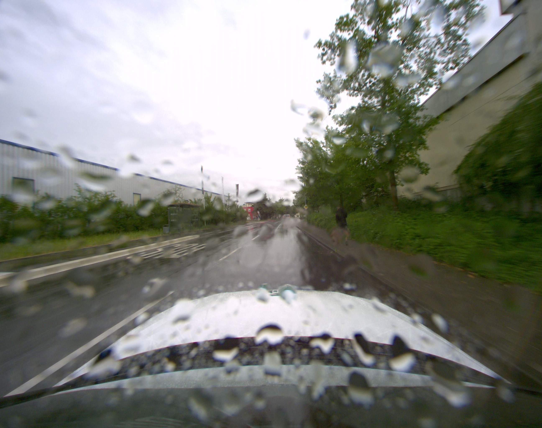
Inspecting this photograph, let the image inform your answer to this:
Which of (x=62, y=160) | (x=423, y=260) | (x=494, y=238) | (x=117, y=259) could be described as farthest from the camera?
(x=62, y=160)

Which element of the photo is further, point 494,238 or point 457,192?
point 457,192

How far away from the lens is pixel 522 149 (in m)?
3.71

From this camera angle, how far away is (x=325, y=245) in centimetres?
933

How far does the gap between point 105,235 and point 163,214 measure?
5580mm

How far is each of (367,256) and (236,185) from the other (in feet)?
115

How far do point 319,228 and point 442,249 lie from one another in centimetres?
1438

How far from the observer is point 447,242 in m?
5.24

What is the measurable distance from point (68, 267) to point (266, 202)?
6178cm

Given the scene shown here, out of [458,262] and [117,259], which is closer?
[458,262]

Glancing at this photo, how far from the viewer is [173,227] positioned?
1867 centimetres

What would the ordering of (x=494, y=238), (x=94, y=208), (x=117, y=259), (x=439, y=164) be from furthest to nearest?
1. (x=94, y=208)
2. (x=439, y=164)
3. (x=117, y=259)
4. (x=494, y=238)

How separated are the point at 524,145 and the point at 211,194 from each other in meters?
29.5

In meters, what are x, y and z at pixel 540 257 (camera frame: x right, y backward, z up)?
(4.64, -3.54, -0.77)

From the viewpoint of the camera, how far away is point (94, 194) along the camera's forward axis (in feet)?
44.3

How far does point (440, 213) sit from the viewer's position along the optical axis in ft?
28.0

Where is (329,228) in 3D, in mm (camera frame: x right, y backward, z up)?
(4461, -16455, -1284)

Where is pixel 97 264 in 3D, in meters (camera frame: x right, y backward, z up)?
(-6.31, -7.23, -1.80)

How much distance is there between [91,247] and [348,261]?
1175 cm

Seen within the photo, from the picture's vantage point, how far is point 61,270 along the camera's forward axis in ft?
20.4

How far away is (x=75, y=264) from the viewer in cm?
665

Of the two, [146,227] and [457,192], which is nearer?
[457,192]

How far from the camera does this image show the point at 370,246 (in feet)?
26.8
